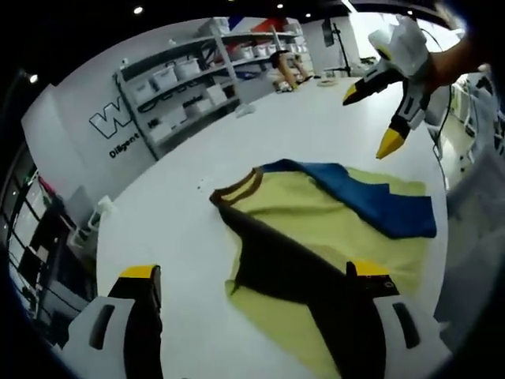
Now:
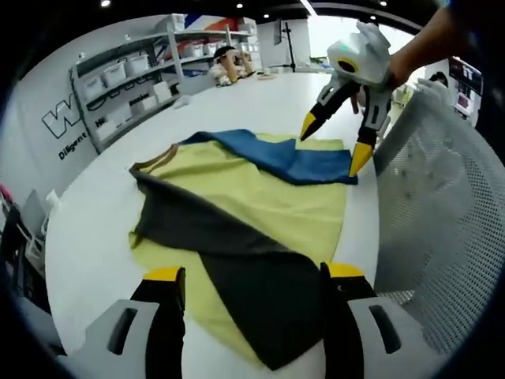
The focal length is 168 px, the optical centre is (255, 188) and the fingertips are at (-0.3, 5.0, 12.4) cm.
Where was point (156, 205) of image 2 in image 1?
[255, 253]
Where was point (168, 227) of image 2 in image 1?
[272, 278]
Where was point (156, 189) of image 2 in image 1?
[251, 232]
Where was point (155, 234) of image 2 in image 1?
[257, 284]
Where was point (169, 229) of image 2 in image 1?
[273, 280]
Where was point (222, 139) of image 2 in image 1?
[317, 175]
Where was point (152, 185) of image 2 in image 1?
[245, 226]
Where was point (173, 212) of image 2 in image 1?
[277, 262]
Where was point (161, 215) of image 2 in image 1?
[263, 265]
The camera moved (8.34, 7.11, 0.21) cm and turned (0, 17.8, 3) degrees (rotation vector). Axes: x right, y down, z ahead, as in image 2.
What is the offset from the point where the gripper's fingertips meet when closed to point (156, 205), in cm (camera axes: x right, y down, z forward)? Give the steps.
Match in image 1: (255, 253)
Lens distortion: large, but it mostly cancels out here
Without the rotation = (255, 253) rotated by (0, -17.8, -3) degrees = (205, 257)
Shift in y = 257 - 205 = 52 px
Pixels from centre = 257 - 188 = 69 px
Depth = (focal length * move down - pixels from centre * move ahead) / shift = (168 * 7.11 - 69 * 0.21) / 52 = (1194.48 - 14.49) / 52 = 1179.99 / 52 = 22.7 cm
Right of the camera: about -15.4 cm
Down from the camera: about 2.6 cm
Offset = (right, down, depth) - fingertips = (-15.4, 2.6, 22.7) - (-0.3, 5.0, 12.4) = (-15.1, -2.4, 10.3) cm
Between the fingers? no
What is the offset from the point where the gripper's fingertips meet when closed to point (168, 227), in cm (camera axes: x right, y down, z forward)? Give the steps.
Match in image 1: (272, 278)
Lens distortion: too large to triangulate
Estimated depth: about 20.2 cm
Right of the camera: about -11.9 cm
Down from the camera: about 5.2 cm
Offset = (right, down, depth) - fingertips = (-11.9, 5.2, 20.2) - (-0.3, 5.0, 12.4) = (-11.6, 0.2, 7.8) cm
Between the fingers? no
